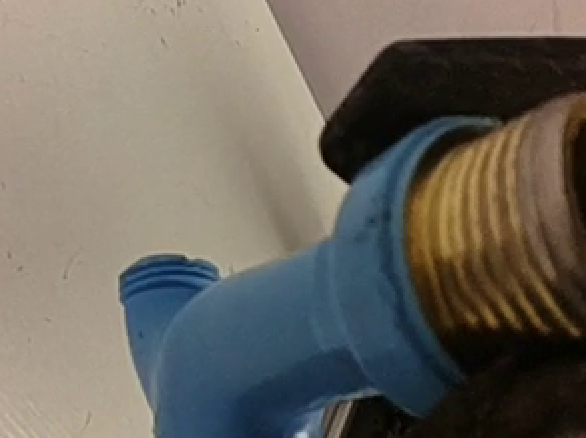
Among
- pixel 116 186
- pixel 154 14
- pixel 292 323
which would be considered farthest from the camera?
pixel 154 14

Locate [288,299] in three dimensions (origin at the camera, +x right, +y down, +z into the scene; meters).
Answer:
(-0.001, 0.009, 0.071)

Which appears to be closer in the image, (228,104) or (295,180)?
(228,104)

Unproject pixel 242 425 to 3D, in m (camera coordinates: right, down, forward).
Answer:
(-0.006, 0.024, 0.078)

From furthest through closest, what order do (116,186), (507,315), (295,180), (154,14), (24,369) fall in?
(295,180) → (154,14) → (116,186) → (24,369) → (507,315)

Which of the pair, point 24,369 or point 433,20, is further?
point 433,20

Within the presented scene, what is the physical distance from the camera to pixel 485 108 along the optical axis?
6.1 centimetres

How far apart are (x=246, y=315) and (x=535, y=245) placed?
41 mm

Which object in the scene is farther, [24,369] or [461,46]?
[24,369]

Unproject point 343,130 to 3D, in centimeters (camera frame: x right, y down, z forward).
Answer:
(0.5, -0.8, 6.3)

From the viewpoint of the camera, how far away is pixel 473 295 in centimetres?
4.7

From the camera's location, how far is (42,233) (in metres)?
0.288

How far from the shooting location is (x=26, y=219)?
0.923 ft

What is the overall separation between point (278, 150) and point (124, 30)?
16.4 centimetres

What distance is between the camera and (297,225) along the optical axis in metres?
0.500

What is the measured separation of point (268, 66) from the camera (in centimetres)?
52.5

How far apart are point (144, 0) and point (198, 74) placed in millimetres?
61

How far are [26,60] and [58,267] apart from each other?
0.102 m

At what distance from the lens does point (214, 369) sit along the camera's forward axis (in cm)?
7.8

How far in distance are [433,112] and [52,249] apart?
26.0 cm

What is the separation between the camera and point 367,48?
577 millimetres

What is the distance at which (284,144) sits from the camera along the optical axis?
0.512 meters
